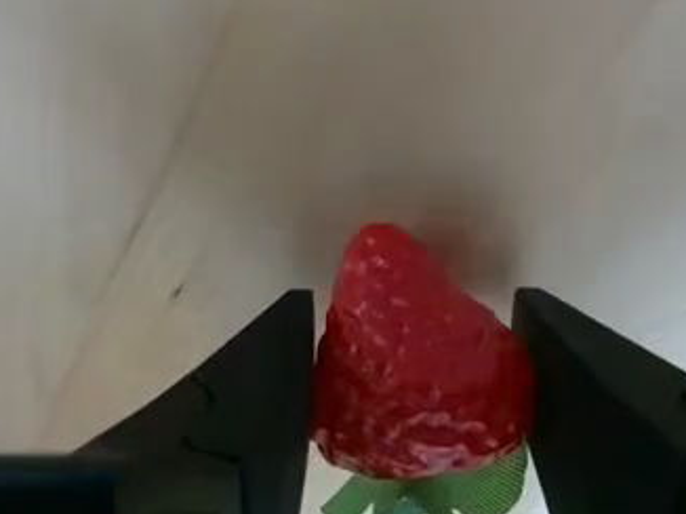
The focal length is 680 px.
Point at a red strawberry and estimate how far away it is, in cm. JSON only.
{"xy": [421, 378], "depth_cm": 8.1}
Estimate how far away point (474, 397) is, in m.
0.08
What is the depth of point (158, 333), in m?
0.11
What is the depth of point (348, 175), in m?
0.10
